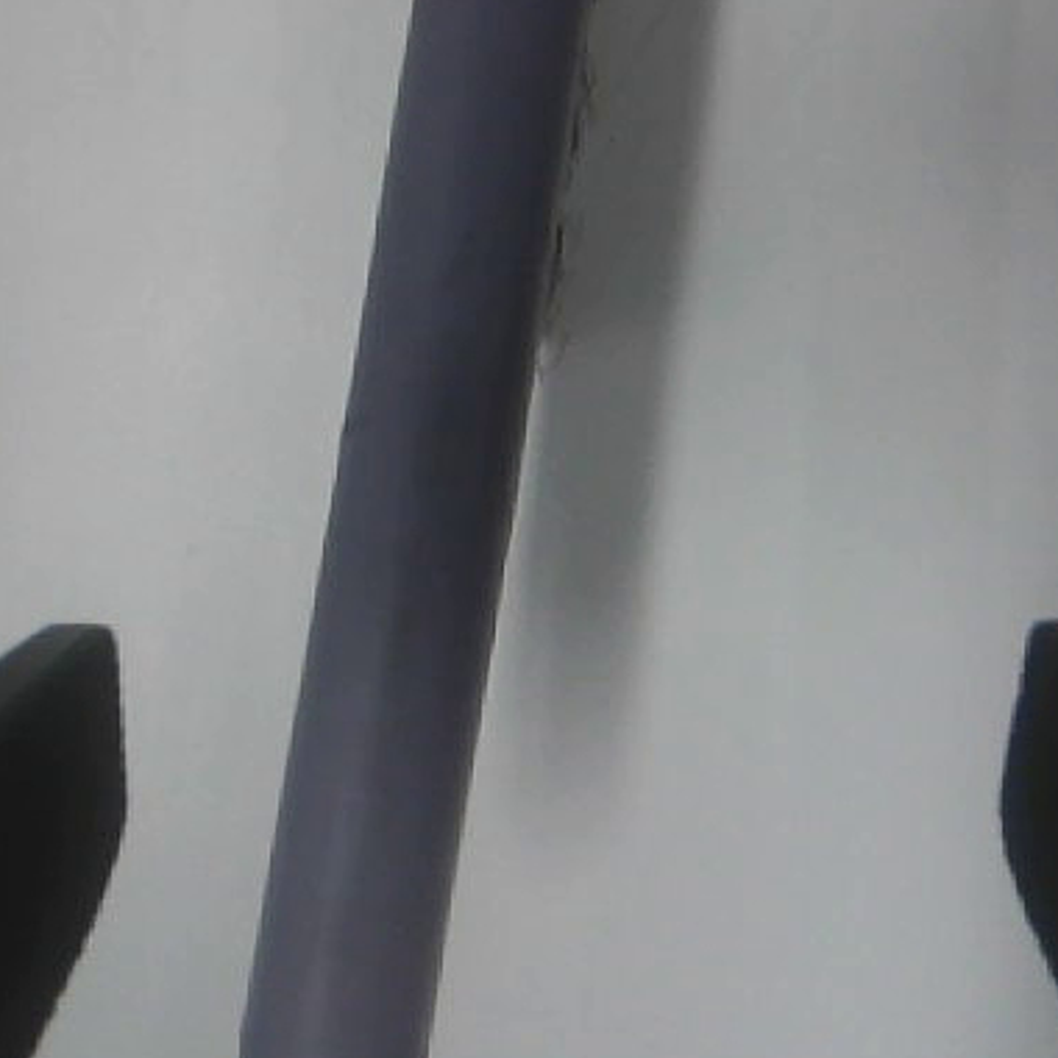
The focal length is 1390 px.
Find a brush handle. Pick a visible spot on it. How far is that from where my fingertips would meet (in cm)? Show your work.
Where the fingertips would meet: at (568, 723), depth ≈ 12.0 cm
Brush handle: at (463, 243), depth ≈ 20.1 cm
Ahead = object depth - fingertip depth = 20.1 - 12.0 = 8.1 cm
Right of the fingertips ≈ -1.5 cm
Down from the fingertips ≈ -4.8 cm
Total distance = √(ahead² + right² + down²) = √(8.1² + (-1.5)² + (-4.8)²) = 9.5 cm
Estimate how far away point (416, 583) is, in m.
0.20
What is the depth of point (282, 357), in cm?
32.7
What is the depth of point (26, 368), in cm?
32.8
